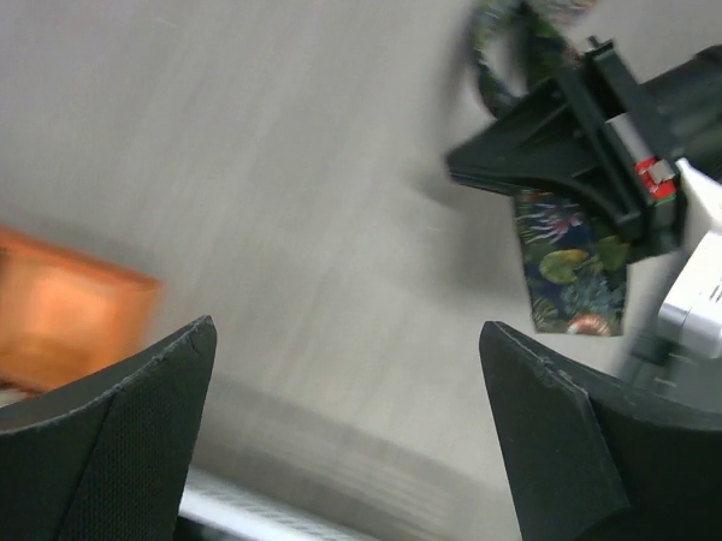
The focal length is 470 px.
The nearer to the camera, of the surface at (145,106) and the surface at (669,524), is the surface at (669,524).
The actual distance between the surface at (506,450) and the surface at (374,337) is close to 10 inches.
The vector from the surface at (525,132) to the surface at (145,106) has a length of 11 inches.
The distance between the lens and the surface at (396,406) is 14 inches.
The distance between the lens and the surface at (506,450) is 5 inches.
